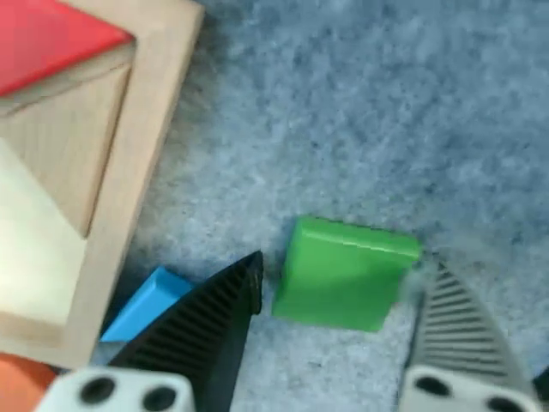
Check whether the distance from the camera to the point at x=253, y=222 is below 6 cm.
No
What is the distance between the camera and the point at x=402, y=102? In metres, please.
0.091 m
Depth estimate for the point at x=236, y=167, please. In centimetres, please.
10.0 cm
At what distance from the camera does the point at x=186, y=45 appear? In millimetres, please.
77 mm
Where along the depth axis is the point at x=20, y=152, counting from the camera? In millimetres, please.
90 mm
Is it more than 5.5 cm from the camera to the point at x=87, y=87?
Yes
